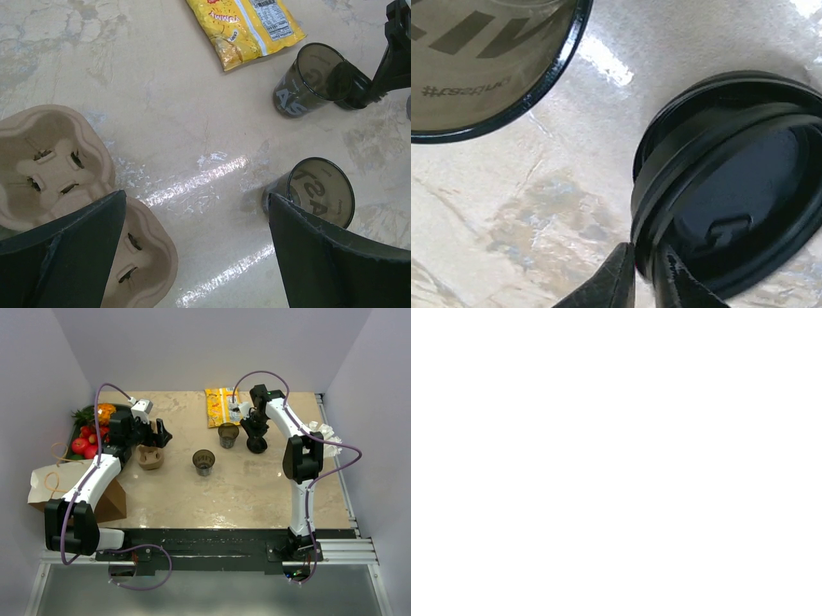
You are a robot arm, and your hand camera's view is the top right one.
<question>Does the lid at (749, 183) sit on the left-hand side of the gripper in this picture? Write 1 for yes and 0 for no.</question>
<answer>0</answer>
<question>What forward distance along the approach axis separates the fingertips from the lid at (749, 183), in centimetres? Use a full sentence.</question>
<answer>The fingertips would draw level with the lid at (749, 183) after a forward move of 3.8 cm.</answer>
